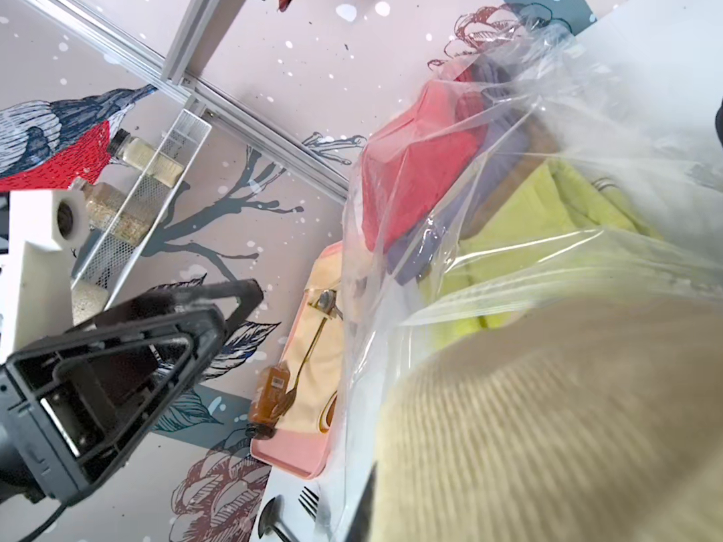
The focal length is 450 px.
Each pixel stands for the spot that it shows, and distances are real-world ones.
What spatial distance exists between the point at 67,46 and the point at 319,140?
459 millimetres

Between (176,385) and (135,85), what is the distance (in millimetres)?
815

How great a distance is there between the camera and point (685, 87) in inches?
15.28

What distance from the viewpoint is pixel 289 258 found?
0.975 m

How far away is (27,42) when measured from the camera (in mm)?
795

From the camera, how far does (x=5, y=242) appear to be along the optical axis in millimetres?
260

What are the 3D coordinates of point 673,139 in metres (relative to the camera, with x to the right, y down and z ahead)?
(0.292, -0.114, 0.379)

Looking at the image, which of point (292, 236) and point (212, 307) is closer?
point (212, 307)

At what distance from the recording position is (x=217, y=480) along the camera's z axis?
82.6 cm

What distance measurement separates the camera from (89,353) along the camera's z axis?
0.735 feet

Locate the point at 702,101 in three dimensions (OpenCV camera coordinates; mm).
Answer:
(316, -146, 368)

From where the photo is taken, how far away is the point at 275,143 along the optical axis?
97.7 cm

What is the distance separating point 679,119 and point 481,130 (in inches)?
8.07

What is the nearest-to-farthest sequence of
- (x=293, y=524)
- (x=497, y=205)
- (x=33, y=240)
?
(x=33, y=240) < (x=497, y=205) < (x=293, y=524)

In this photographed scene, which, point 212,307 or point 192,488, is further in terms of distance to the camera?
point 192,488

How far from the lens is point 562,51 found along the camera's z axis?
557 mm

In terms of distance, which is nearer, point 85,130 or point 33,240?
point 33,240

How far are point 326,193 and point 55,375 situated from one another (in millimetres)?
864

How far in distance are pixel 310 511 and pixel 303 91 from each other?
0.661 meters

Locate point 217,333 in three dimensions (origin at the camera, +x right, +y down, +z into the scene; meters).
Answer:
(-0.068, 0.027, 0.235)

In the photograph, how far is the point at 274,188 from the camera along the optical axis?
3.237 feet

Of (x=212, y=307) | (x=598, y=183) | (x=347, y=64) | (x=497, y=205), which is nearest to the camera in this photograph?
(x=212, y=307)

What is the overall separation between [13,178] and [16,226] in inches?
24.40
